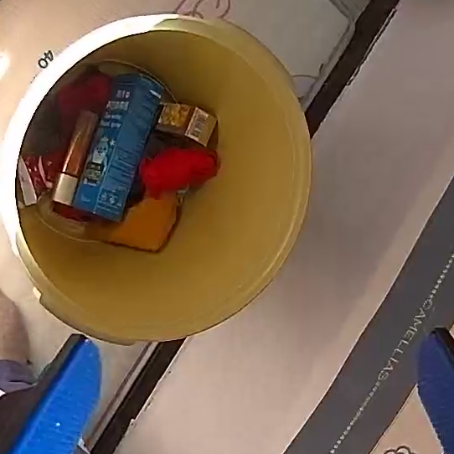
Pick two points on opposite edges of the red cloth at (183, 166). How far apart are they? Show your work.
Real size ~ 9.3 cm
Endpoints: (141, 178), (218, 157)
Size in the image = sqrt((218 - 141)**2 + (178 - 157)**2) = 80 px
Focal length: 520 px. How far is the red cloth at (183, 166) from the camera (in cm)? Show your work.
Distance from the camera = focal length * real size / size in the image = 520 * 9.3 / 80 = 60.5 cm
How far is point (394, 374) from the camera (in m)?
0.412
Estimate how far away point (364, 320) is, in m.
0.471
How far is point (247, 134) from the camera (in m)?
0.541
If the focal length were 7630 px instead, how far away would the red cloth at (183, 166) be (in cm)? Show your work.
Distance from the camera = focal length * real size / size in the image = 7630 * 9.3 / 80 = 887.0 cm
